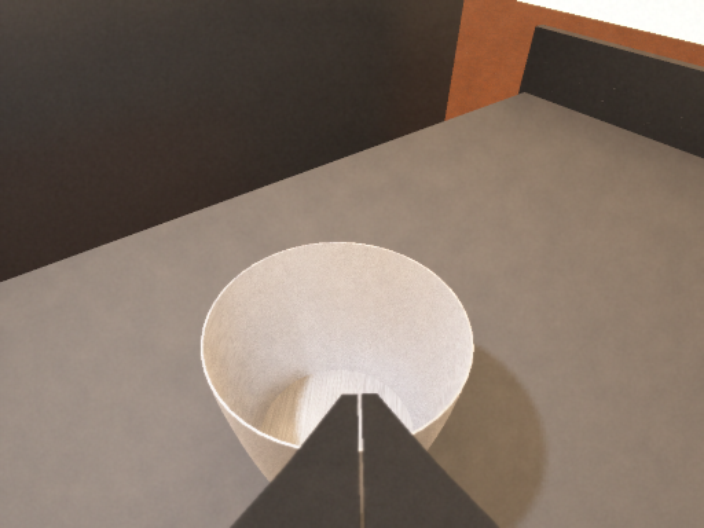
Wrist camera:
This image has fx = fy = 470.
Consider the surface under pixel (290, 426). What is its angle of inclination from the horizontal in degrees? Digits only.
0
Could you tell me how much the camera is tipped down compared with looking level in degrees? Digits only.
41
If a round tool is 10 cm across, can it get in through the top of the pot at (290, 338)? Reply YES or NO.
YES
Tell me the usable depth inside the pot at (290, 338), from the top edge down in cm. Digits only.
12
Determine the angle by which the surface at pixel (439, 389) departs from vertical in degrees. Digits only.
9
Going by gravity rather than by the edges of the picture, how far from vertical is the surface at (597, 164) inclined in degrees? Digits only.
90
